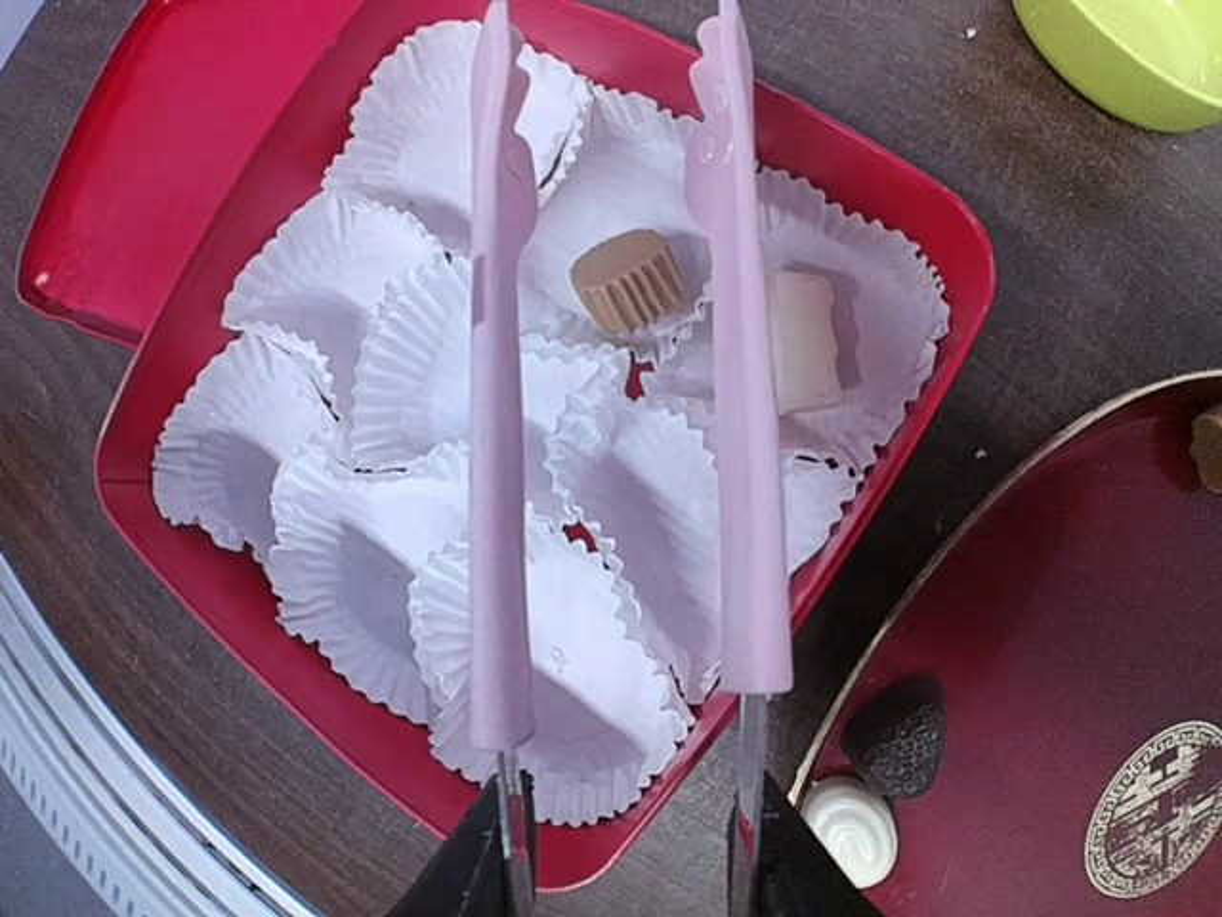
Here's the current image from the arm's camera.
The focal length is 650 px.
1. Which way should the gripper drift, left or right, to steer clear of the red plate at <222, 587>?
Right
2. If you cut the picture in two and binned the half without the part of the red plate at <222, 587>, which half, right or left, did you bin?
Right
